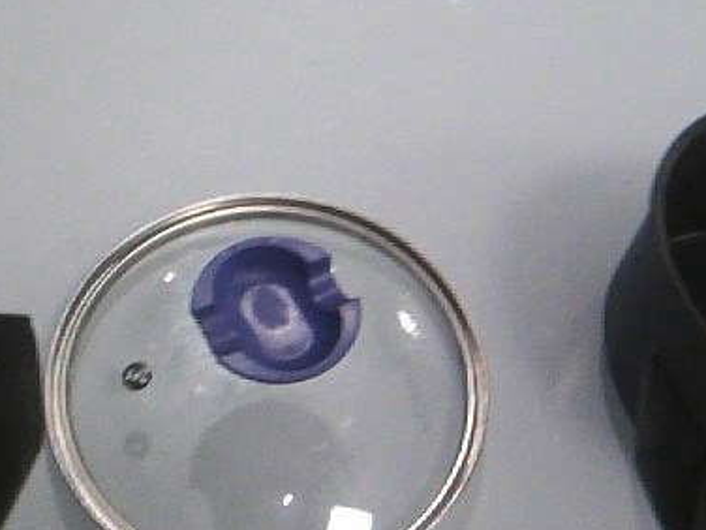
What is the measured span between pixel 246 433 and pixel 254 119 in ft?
0.555

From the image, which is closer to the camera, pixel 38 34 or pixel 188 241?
pixel 188 241

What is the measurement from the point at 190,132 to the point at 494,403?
0.646ft

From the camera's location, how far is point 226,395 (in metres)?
0.373

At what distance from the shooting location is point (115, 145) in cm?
44.3

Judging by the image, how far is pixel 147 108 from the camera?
0.459 metres

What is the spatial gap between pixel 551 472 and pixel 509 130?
0.183 m

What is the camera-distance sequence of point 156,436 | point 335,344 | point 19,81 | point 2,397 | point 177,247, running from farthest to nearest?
point 19,81
point 177,247
point 156,436
point 335,344
point 2,397

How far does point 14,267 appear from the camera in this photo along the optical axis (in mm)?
398

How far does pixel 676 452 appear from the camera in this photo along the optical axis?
0.098m

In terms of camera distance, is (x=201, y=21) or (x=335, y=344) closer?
(x=335, y=344)

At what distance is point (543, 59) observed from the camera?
1.674 ft

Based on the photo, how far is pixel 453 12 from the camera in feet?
1.730

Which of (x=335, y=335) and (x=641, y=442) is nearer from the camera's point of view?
(x=641, y=442)

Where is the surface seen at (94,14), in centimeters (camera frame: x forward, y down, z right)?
(49.6, -13.7, -14.2)

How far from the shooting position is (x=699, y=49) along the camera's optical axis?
1.732 ft

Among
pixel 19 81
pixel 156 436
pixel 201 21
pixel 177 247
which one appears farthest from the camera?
pixel 201 21

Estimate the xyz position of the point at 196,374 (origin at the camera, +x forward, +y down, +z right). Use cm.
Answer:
(37.7, 4.4, -6.3)

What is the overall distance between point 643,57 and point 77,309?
1.112 feet

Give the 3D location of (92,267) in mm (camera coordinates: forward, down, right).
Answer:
(400, 1, -112)

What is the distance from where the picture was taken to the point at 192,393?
1.221 ft

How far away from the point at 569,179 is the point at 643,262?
0.114 m

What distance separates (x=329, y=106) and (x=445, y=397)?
170 mm
